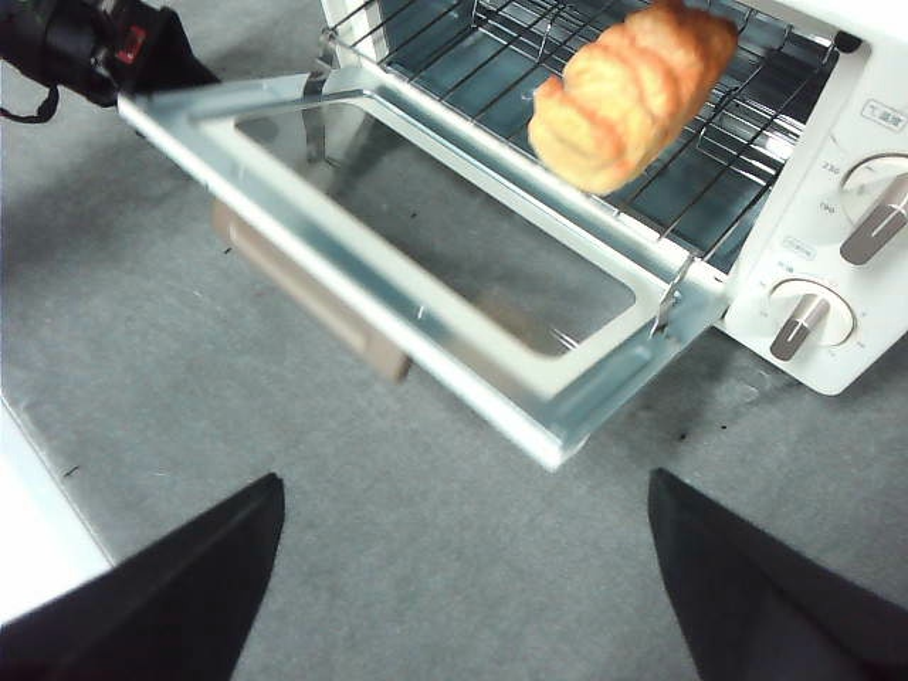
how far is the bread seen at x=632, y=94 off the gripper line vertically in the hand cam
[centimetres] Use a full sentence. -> Viewed through the wrist-mounted camera, the bread seen at x=632, y=94 is displaced vertically from the gripper's boresight by 7.0cm up.
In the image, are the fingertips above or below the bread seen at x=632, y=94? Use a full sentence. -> The fingertips appear below the bread seen at x=632, y=94 in the image.
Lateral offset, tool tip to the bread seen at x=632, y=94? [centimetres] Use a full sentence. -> The lateral offset of the bread seen at x=632, y=94 from the gripper fingertips is 7.5cm right.
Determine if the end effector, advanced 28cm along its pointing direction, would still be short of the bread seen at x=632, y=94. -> no
